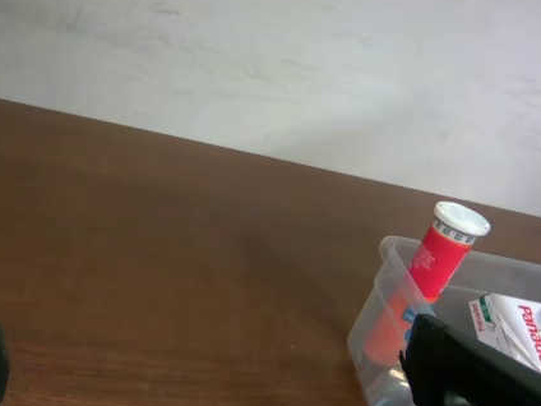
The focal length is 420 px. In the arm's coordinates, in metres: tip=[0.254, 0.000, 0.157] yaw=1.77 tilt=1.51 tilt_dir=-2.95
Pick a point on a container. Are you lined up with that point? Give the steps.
Container: at (378, 340)
Going straight down, the gripper lands: below the picture
Gap right in the picture ≈ 0.153 m
Gap up in the picture ≈ 0.136 m
Picture right, in the arm's axes = (cos(yaw), sin(yaw)) = (cos(1.77), sin(1.77)) = (-0.198, 0.980)
Picture up, in the arm's axes = (-sin(yaw), cos(yaw)) = (-0.980, -0.198)
Move = gap right * picture right + gap up * picture up = 0.153 * (-0.198, 0.980) + 0.136 * (-0.980, -0.198) = (-0.164, 0.123) m
New position = tip + move = (0.254, 0.000) + (-0.164, 0.123) = (0.090, 0.123) m
Length of the move = sqrt((-0.164)^2 + 0.123^2) = 0.205 m
Lined up (within 0.02 m)? 0.205 >= 0.02, so no
